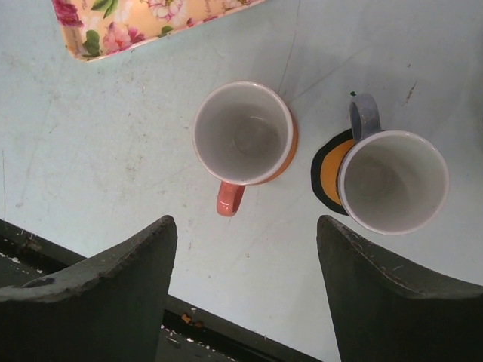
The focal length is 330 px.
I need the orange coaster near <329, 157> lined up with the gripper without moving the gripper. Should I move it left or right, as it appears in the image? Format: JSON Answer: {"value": "left"}
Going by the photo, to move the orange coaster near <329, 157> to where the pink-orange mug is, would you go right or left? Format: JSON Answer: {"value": "left"}
